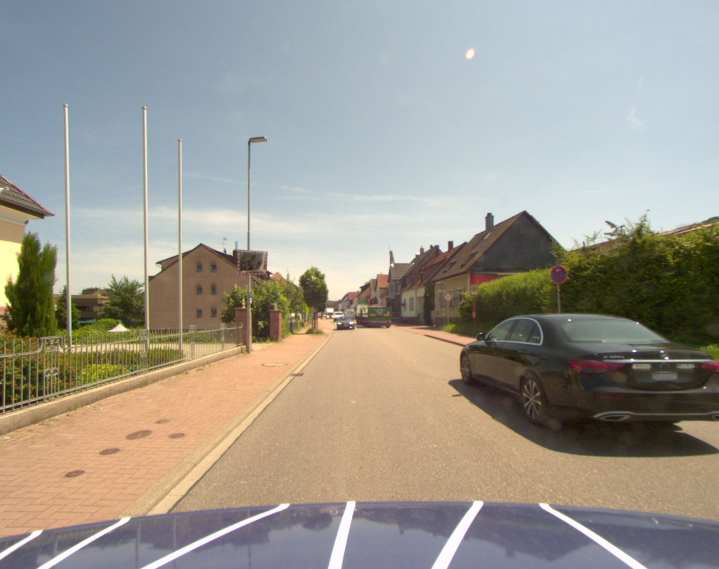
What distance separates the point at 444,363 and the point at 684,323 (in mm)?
7563

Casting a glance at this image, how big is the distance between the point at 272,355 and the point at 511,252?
915 inches

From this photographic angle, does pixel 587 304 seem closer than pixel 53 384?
No

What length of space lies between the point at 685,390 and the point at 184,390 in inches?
321

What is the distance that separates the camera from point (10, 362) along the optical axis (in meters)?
5.71

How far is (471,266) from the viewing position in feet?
99.9

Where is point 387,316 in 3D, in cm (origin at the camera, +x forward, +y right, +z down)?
(3878, 287, 337)

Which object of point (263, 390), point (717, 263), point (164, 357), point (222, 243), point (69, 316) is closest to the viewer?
point (263, 390)

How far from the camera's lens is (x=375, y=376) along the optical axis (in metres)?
9.64

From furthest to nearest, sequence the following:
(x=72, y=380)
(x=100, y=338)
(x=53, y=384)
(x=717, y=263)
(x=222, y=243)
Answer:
(x=222, y=243)
(x=100, y=338)
(x=717, y=263)
(x=72, y=380)
(x=53, y=384)

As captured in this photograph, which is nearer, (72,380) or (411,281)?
(72,380)

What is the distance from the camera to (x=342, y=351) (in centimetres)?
1629

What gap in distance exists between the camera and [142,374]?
8.50 meters

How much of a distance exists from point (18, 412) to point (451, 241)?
45.8m

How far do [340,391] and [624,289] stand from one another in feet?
31.8

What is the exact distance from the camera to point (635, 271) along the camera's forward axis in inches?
459

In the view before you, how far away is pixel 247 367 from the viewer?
36.5ft

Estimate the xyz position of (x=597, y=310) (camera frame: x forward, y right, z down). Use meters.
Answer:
(12.29, 7.70, 0.87)

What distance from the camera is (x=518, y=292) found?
58.1ft

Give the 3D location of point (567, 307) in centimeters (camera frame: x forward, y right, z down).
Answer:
(1315, 721, 85)

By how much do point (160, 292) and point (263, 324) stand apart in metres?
31.9

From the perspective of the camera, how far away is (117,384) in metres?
6.75
